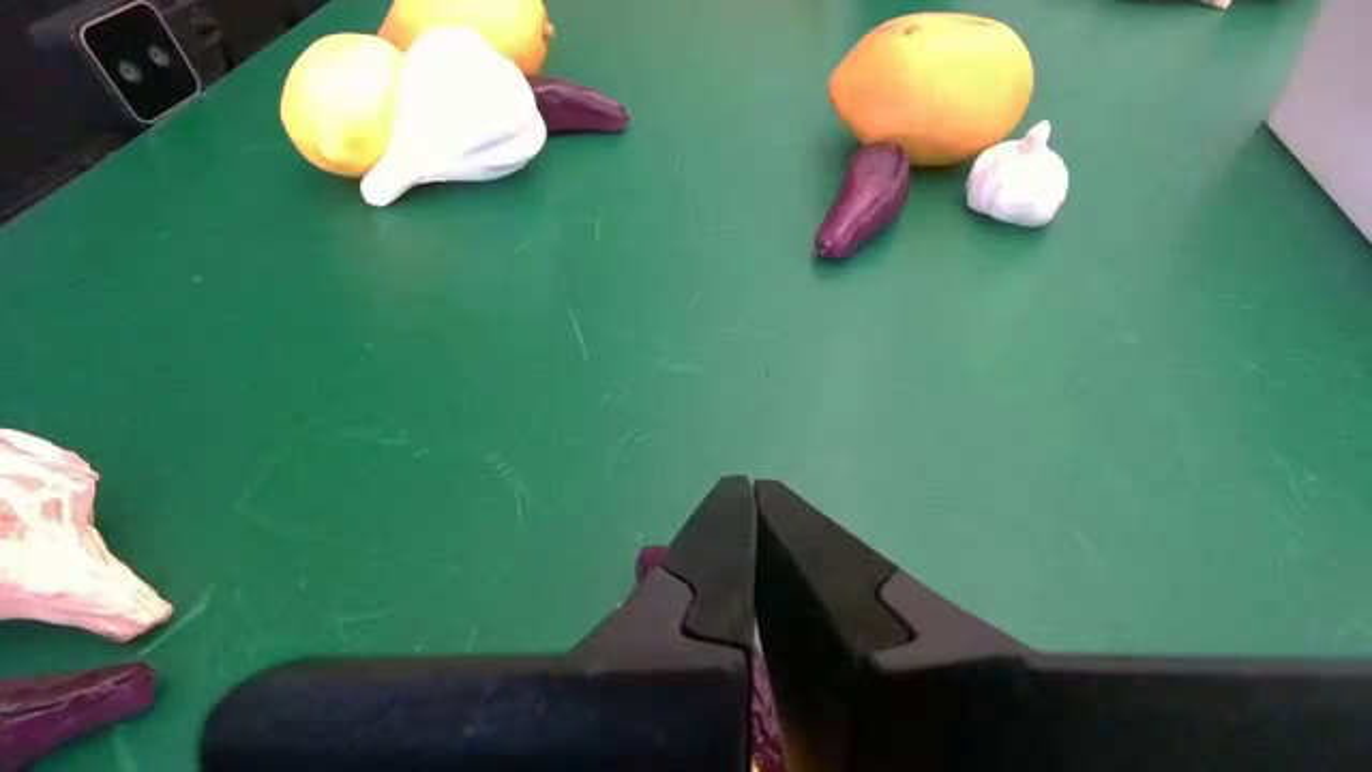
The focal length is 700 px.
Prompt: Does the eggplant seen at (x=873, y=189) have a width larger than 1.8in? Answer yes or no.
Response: no

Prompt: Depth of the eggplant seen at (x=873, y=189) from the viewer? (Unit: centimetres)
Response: 25.1cm

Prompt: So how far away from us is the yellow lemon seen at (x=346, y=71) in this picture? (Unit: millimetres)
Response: 258mm

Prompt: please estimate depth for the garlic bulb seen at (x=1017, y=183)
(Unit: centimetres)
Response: 25.1cm

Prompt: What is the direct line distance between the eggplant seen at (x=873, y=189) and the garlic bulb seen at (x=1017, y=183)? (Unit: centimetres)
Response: 5.3cm

